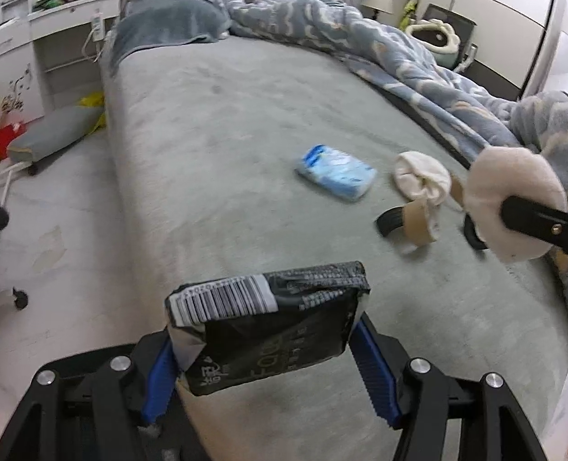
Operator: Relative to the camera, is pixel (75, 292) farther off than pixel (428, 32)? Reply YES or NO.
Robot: NO.
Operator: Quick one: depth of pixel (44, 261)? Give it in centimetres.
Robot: Depth: 58.7 cm.
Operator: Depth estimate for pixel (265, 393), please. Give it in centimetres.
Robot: Around 14.9 cm.
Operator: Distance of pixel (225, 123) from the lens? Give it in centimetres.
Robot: It's 34.4 cm away.
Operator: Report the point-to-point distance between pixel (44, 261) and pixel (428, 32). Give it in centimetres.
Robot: Best guess: 244.5 cm.
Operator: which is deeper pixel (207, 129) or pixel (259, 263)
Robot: Pixel (207, 129), it's more distant.
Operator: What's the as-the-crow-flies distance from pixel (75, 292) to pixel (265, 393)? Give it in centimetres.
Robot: I'd say 67.1 cm.
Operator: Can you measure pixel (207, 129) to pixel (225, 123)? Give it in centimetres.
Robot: About 2.9 cm, straight-line.
